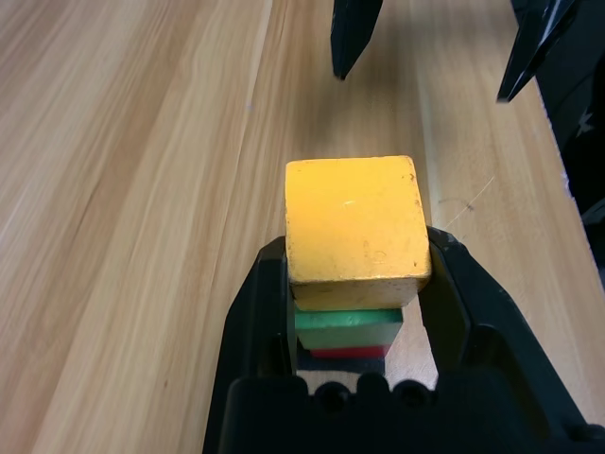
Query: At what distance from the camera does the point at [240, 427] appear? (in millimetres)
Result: Somewhere near 58 millimetres.
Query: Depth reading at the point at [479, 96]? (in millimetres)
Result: The depth is 295 millimetres.
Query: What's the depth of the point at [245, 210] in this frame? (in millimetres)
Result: It's 263 millimetres away.
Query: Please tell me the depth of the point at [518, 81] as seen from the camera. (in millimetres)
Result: Its depth is about 152 millimetres.
